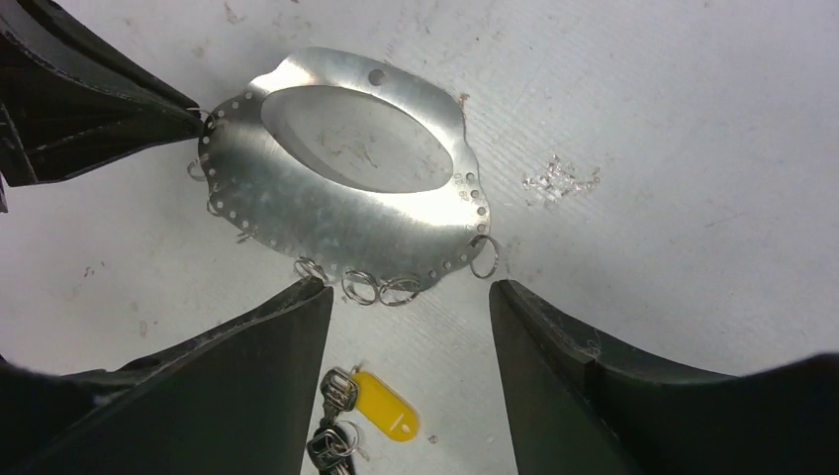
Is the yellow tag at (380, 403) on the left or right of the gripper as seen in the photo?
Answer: left
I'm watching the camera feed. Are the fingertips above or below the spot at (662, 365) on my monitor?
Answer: above
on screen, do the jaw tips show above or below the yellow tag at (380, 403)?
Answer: above
